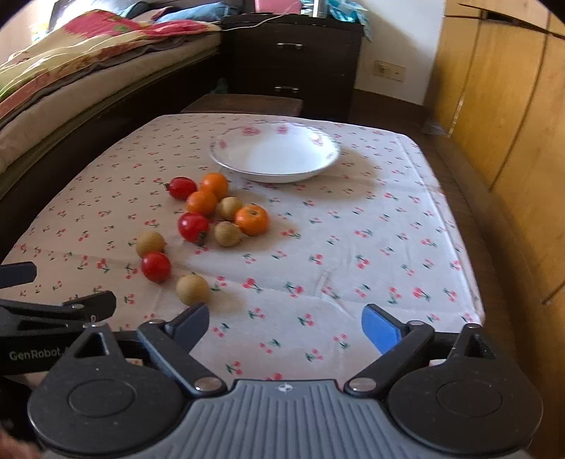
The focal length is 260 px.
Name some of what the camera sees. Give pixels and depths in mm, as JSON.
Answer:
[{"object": "fruits", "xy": [192, 226], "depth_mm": 243}, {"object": "cherry-print tablecloth", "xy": [353, 247], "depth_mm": 263}, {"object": "white bowl", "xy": [275, 154], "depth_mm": 378}]

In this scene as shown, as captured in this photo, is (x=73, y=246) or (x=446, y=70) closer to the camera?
(x=73, y=246)

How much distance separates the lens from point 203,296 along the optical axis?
0.201 meters

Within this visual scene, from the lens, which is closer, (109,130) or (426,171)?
(426,171)

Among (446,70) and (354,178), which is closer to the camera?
(354,178)

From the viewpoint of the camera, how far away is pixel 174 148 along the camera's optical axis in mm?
393

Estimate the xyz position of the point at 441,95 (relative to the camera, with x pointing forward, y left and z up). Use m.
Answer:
(0.943, -0.749, 0.719)

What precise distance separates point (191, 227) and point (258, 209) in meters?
0.070

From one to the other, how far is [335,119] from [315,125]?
641 millimetres

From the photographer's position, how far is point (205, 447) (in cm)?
3.6

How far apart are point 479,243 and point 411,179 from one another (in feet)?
1.719

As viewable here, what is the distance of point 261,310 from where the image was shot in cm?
21.0

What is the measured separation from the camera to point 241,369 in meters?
0.177

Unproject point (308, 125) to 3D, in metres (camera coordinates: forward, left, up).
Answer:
(0.479, -0.047, 0.237)

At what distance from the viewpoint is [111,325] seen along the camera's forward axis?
18.4cm

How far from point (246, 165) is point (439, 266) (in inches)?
10.97

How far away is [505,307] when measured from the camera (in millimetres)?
508

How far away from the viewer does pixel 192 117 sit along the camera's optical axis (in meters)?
0.506
